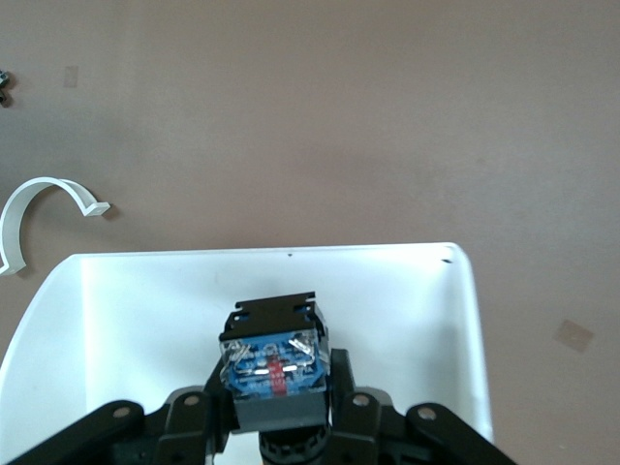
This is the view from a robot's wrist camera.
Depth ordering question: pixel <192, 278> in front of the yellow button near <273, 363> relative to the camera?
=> No
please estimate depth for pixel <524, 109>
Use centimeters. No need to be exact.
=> It's about 38 centimeters away.
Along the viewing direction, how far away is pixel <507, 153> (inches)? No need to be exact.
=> About 15 inches from the camera.
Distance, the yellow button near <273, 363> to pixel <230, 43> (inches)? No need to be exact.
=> About 17 inches apart.
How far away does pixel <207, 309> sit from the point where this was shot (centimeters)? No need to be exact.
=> Approximately 24 centimeters.
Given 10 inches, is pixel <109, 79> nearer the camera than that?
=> No
